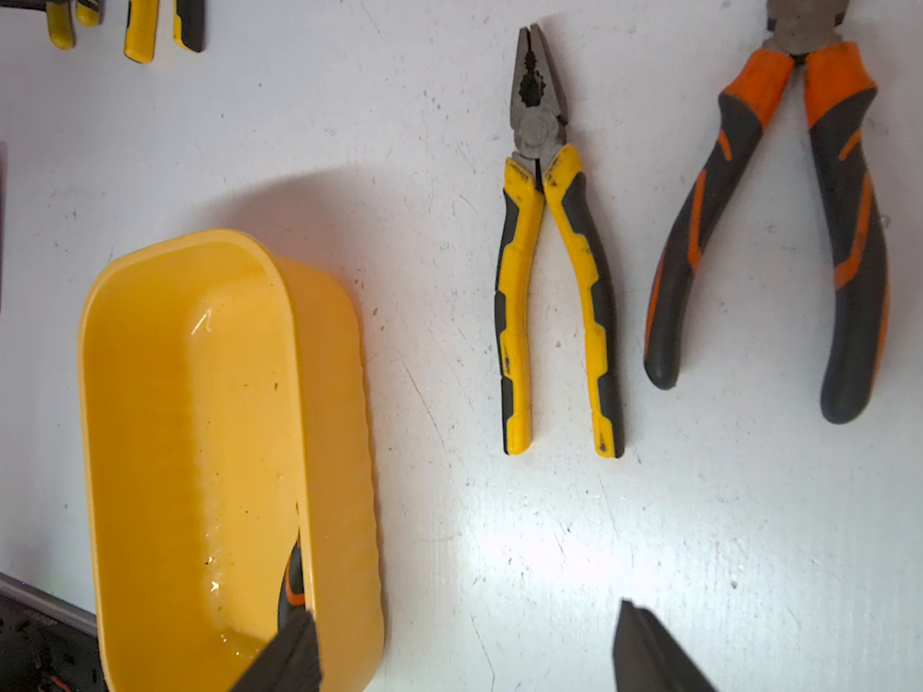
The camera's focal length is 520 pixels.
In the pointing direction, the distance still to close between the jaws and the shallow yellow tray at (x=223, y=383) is 0.224m.
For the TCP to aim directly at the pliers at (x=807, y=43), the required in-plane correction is 0.113m to the right and 0.094m up.
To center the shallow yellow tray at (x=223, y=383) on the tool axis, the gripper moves 0.166m to the left and 0.083m down.
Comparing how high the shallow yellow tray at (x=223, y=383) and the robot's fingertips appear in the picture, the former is higher.
